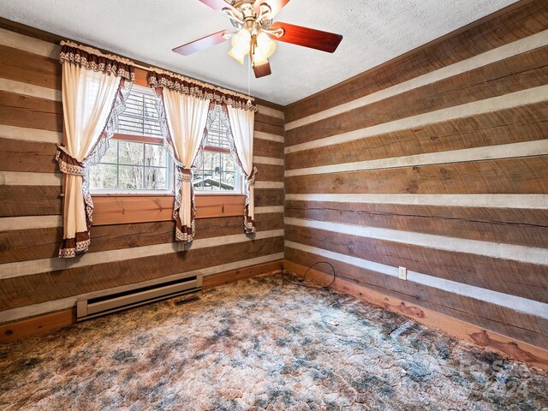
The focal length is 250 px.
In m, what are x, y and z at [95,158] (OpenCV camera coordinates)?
(-1.63, -0.43, 2.30)

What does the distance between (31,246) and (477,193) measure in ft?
12.0

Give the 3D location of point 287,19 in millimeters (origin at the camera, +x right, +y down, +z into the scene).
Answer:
(102, -1436, 1942)

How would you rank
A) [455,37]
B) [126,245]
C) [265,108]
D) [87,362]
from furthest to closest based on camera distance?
[265,108]
[126,245]
[455,37]
[87,362]

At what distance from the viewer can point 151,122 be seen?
2.72 metres

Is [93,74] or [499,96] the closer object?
[499,96]

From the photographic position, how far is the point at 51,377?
63.8 inches

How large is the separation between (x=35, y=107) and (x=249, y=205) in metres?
2.23

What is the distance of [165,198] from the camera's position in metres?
2.75

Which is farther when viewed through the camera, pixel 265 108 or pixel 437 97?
pixel 265 108

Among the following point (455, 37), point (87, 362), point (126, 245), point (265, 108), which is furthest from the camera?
point (265, 108)

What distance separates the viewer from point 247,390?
5.01ft

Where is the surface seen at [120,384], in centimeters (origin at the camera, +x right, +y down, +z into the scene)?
(-95, 111, 156)

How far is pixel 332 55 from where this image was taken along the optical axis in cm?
242

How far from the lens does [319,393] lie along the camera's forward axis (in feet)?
4.93

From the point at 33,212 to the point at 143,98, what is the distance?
4.81 feet

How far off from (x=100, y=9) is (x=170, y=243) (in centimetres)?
210

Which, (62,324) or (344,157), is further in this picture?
(344,157)

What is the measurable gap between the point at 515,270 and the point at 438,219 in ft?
1.97

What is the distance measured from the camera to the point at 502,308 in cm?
189

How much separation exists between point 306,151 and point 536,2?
2.30 metres

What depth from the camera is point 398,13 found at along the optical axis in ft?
6.14

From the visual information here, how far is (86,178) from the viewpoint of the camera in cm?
228
